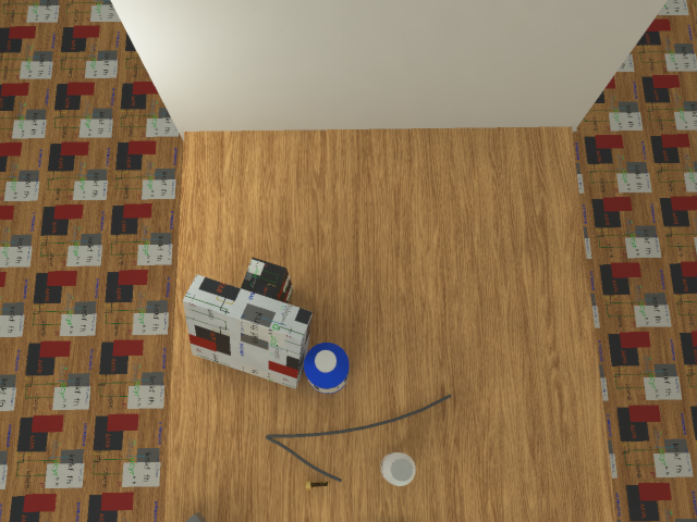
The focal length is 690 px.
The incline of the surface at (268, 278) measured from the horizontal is 0 degrees.
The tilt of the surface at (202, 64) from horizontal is 90 degrees.
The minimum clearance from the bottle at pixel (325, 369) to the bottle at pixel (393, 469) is 0.12 m.
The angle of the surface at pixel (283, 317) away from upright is 71 degrees.
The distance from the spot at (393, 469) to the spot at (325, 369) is 0.16 m.
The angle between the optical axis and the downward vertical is 16 degrees.
